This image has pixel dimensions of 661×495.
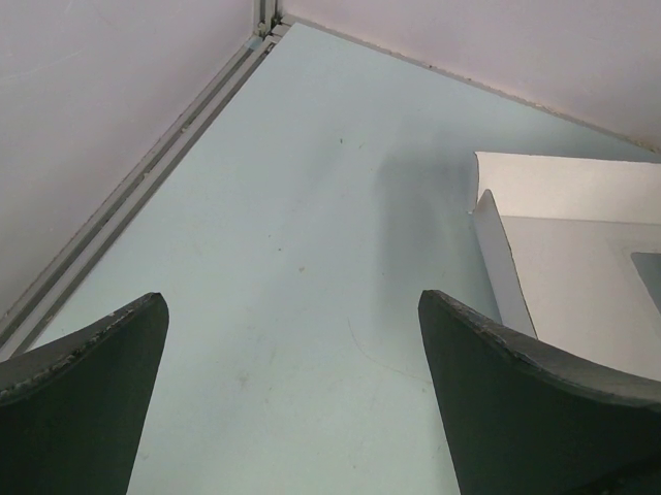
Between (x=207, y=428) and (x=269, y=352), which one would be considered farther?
(x=269, y=352)

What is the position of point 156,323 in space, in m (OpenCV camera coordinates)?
(-0.054, 0.024, 0.135)

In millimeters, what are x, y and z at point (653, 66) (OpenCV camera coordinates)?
(361, -204, 524)

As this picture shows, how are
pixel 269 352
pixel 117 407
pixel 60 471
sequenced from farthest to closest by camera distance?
pixel 269 352 > pixel 117 407 > pixel 60 471

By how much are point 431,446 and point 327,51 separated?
0.489 metres

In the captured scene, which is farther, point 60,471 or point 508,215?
point 508,215

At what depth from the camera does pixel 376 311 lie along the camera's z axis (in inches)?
16.10

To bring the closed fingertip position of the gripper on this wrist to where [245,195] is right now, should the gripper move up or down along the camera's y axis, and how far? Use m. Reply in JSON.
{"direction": "up", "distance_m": 0.073}

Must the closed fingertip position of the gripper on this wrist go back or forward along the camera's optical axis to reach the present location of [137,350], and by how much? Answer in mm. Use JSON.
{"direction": "back", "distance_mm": 31}

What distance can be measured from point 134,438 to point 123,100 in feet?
1.369

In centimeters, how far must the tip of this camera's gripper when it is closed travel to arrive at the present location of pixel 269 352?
24.0

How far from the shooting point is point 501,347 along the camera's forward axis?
3.81 inches

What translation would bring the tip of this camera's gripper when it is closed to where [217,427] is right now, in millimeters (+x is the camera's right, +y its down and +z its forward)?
(-75, 121, 190)

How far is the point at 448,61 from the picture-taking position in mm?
610

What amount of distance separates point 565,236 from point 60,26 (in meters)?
0.479

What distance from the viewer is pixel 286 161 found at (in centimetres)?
48.4

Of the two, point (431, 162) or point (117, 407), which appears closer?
point (117, 407)

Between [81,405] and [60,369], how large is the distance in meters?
0.011

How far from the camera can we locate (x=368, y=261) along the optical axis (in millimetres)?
435

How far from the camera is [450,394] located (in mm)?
123

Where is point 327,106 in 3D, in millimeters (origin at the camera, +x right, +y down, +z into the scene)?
(-4, -170, 538)

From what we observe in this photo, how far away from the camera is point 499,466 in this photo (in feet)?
0.313

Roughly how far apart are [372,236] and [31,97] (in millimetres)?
323

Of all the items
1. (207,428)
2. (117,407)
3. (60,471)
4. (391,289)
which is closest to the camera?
(60,471)

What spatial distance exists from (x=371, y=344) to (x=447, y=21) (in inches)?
16.71

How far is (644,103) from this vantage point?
0.558 m

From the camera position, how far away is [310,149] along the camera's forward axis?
49.9 centimetres
